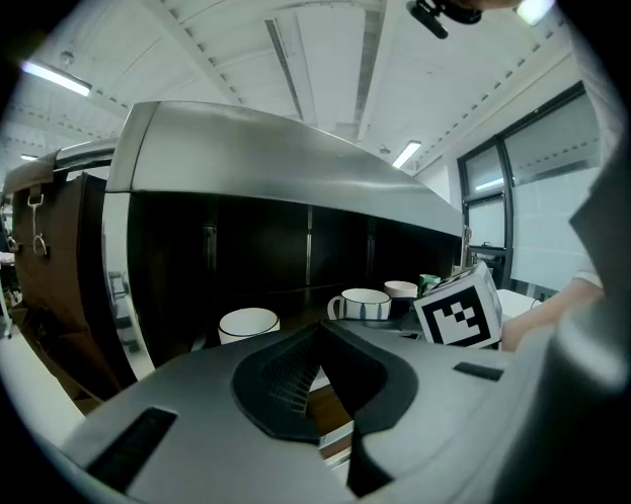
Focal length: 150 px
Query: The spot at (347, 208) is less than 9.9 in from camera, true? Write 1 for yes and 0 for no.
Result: 1
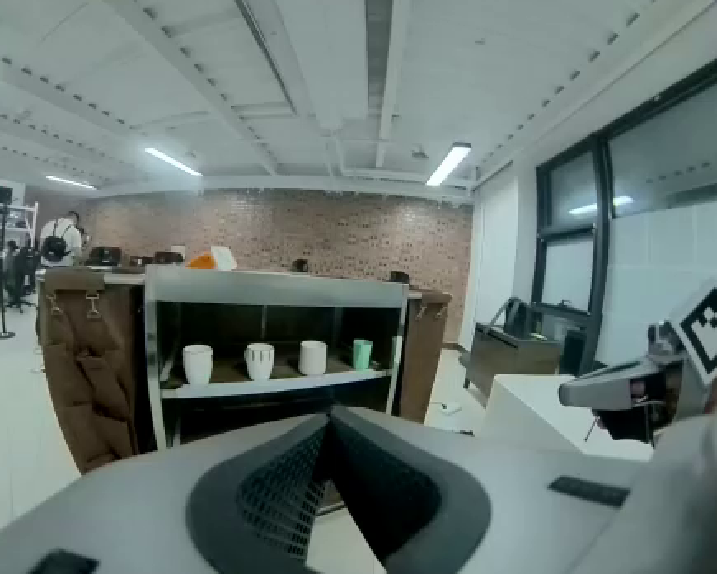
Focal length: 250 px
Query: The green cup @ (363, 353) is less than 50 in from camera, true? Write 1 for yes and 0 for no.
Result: 1
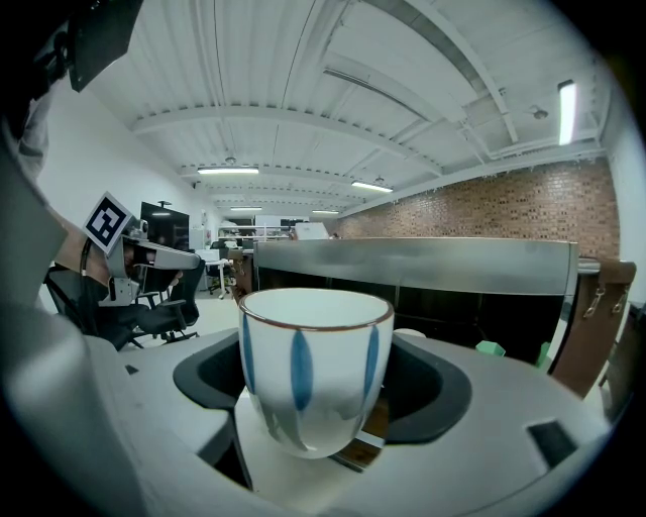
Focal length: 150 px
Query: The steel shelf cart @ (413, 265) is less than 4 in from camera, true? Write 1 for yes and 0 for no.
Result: 0
